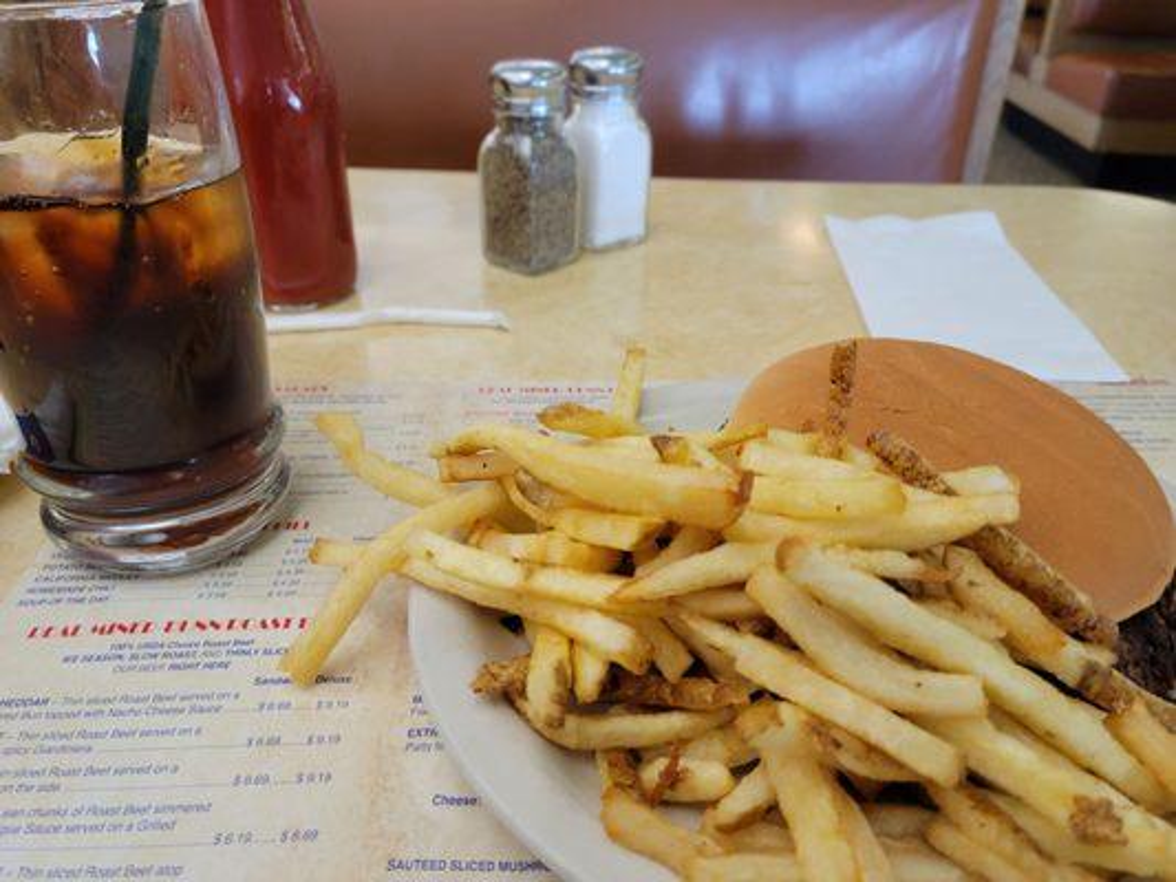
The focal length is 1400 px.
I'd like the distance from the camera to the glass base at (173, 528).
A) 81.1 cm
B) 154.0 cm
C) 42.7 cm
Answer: C
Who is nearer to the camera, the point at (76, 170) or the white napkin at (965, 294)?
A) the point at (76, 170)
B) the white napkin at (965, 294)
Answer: A
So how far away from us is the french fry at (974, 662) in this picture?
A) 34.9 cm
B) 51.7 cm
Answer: A
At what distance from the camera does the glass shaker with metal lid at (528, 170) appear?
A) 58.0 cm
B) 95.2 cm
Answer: A
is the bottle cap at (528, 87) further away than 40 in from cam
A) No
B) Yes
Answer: A
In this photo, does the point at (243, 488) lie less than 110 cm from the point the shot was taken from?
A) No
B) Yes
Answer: B
